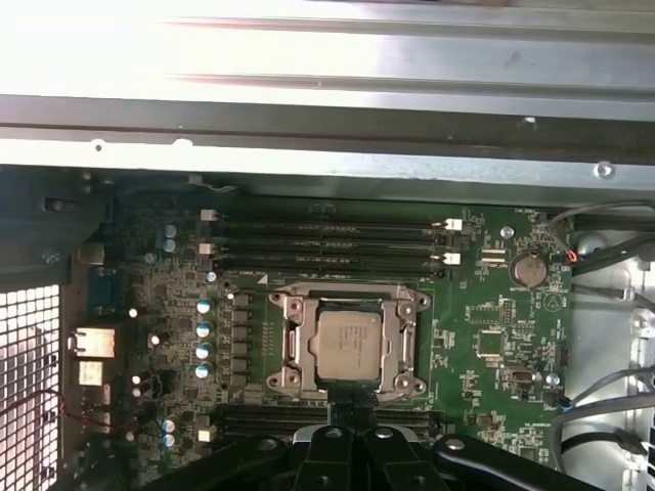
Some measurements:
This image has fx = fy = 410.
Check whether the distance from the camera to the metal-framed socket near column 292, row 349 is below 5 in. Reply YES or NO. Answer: NO
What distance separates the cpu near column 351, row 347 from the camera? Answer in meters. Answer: 0.257 m
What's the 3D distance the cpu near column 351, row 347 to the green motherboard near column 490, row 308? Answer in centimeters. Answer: 9.5 cm
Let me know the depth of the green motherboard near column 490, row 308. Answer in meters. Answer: 0.265 m
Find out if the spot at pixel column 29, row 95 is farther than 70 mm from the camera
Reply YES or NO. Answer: YES
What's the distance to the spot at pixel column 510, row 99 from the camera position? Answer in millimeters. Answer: 282 mm
